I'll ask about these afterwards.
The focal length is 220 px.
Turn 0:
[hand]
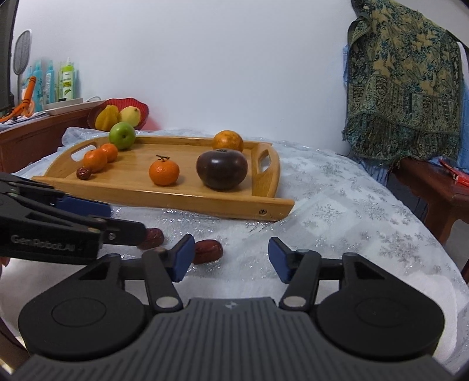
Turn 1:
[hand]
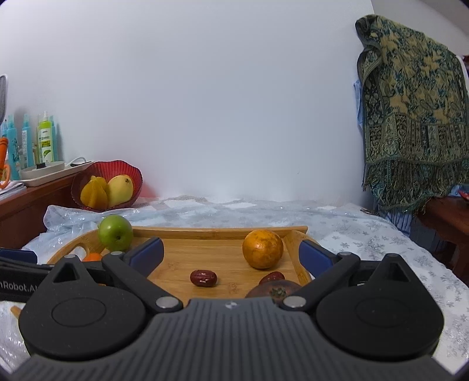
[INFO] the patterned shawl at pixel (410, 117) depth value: 18.9 in
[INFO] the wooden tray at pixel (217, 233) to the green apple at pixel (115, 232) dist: 6.4 in
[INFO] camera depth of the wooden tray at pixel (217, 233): 13.8 in
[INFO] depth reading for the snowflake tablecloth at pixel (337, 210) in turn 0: 10.4 in
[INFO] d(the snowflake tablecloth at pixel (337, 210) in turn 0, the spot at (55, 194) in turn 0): 12.4 in
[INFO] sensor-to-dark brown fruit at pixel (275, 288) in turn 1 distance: 6.9 in
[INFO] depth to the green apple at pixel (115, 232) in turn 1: 11.3 in
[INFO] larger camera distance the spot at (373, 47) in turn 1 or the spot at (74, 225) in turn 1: the spot at (373, 47) in turn 1
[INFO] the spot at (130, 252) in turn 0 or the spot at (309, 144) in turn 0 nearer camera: the spot at (130, 252) in turn 0
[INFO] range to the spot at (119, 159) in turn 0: 14.3 in
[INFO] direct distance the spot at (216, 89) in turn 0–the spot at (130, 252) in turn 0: 26.6 in
